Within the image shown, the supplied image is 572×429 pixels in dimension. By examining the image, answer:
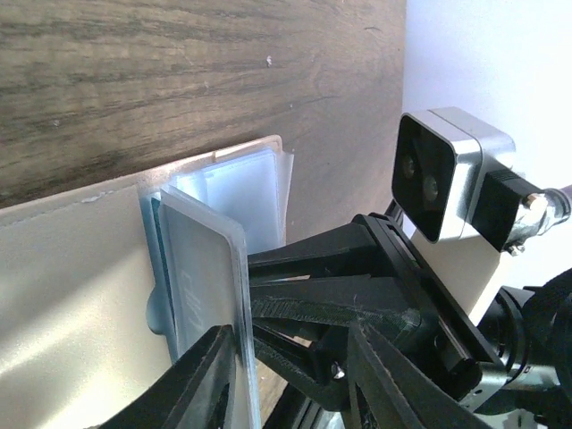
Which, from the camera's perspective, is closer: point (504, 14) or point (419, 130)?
point (419, 130)

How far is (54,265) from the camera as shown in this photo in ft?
0.32

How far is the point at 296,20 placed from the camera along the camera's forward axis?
21.4 cm

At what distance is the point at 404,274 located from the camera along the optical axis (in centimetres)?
14.4

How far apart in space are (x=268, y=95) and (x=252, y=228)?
2.95 inches

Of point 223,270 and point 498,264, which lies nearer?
point 223,270

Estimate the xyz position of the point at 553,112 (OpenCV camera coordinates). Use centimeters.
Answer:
(40.6, -16.2, 53.2)

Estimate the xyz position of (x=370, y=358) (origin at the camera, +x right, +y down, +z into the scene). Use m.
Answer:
(0.017, 0.029, 0.072)

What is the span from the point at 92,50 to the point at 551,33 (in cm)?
62.7

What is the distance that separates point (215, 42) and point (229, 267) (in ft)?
0.35

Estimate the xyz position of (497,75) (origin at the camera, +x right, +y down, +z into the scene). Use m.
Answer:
(0.326, -0.223, 0.544)

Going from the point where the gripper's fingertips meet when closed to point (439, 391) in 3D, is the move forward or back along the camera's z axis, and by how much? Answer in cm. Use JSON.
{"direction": "back", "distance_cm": 3.7}

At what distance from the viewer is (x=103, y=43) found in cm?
10.5

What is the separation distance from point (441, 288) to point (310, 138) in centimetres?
14.5

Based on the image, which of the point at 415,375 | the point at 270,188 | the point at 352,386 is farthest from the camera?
the point at 270,188

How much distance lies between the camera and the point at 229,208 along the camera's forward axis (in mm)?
163

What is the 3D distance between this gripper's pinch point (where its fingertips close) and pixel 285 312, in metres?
0.03

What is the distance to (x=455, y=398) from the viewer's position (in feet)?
0.41

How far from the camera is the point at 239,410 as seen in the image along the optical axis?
10.6 cm

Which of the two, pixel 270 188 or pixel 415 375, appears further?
pixel 270 188

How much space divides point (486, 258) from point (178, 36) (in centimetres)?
14.3

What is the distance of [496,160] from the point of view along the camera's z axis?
11.4 centimetres

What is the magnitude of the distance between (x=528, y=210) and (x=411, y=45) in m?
0.56

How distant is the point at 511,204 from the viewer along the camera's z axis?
4.31 inches

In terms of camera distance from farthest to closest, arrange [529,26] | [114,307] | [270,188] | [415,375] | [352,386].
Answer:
[529,26], [270,188], [114,307], [352,386], [415,375]

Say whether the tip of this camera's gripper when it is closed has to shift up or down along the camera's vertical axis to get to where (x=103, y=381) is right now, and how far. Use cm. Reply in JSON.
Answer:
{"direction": "down", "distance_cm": 2.0}

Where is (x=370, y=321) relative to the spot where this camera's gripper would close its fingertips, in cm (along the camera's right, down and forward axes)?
(2.8, 0.2, 3.0)
